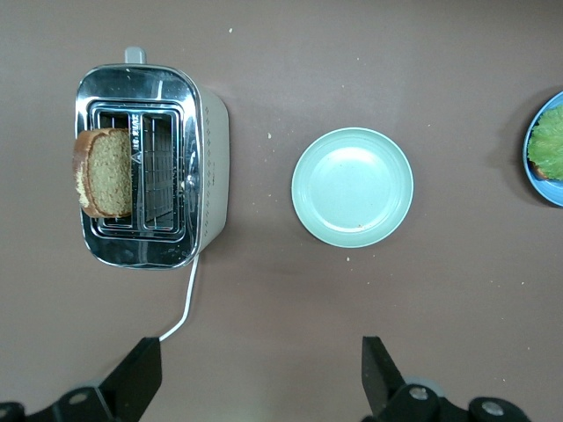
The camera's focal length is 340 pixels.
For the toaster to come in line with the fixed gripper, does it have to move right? yes
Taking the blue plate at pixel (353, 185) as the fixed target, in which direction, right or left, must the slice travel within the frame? right
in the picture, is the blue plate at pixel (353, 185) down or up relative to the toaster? down
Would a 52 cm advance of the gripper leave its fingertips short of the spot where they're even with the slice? no
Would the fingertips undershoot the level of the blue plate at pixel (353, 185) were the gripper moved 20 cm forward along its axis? yes
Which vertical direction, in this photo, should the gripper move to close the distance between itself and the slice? up
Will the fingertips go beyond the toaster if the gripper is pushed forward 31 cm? yes
